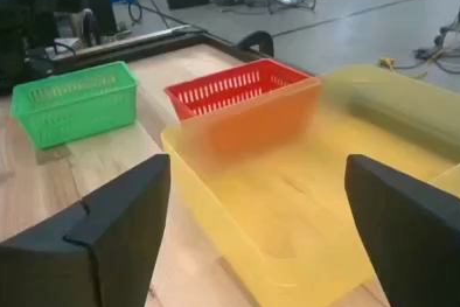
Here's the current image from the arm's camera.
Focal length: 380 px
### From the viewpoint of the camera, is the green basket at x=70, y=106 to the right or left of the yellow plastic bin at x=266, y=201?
Left

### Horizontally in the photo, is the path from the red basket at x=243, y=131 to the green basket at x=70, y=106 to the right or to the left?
Left

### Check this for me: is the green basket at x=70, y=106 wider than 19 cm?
No

